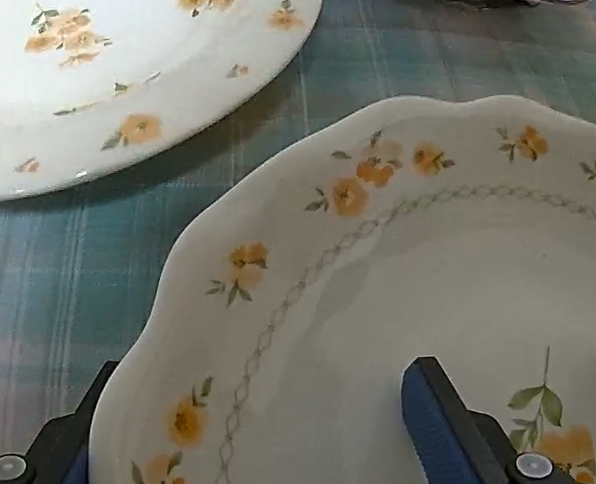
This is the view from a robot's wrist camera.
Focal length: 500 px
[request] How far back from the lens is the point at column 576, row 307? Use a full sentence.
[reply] The distance between the lens and the point at column 576, row 307 is 14.0 cm.
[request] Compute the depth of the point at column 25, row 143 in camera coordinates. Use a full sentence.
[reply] The photo places the point at column 25, row 143 at a depth of 12.4 cm.
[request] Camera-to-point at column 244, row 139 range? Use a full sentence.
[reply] By my estimate, the point at column 244, row 139 is 16.9 cm from the camera.
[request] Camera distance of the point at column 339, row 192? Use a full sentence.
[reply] The distance from the camera to the point at column 339, row 192 is 12.7 cm.
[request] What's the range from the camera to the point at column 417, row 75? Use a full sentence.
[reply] The point at column 417, row 75 has a depth from the camera of 19.0 cm.
